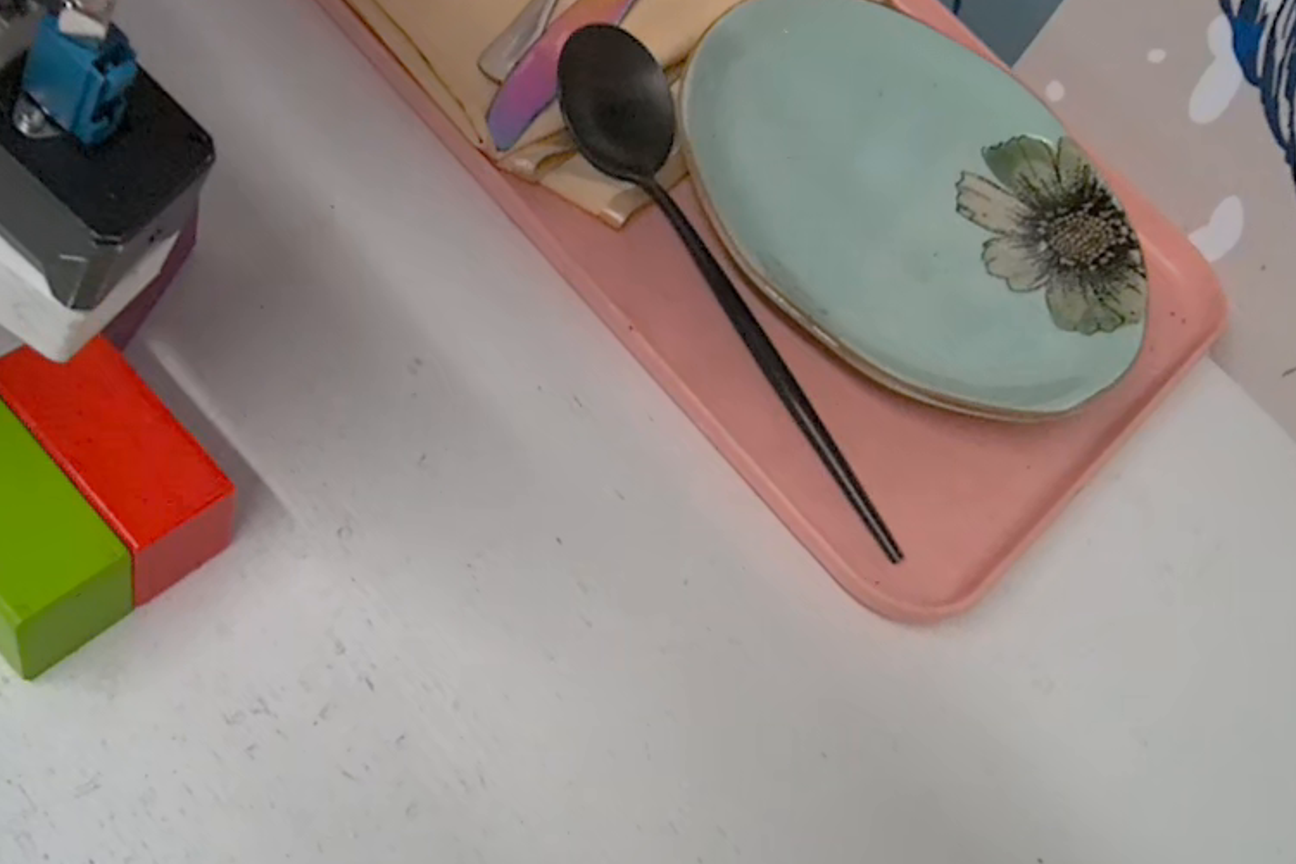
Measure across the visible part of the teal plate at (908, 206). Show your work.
True size ≈ 19.5 cm
Edge pixels: (697, 47), (1130, 365)
Size in pixels = sqrt((1130 - 697)^2 + (365 - 47)^2) = 537 px
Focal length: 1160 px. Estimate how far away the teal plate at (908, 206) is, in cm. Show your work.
Distance = focal length * true size / size in pixels = 1160 * 19.5 / 537 = 42.1 cm
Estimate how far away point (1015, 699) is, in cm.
36.9
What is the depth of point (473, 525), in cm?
33.5
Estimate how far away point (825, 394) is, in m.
0.400
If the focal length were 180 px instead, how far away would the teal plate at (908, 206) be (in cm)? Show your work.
Distance = focal length * true size / size in pixels = 180 * 19.5 / 537 = 6.5 cm
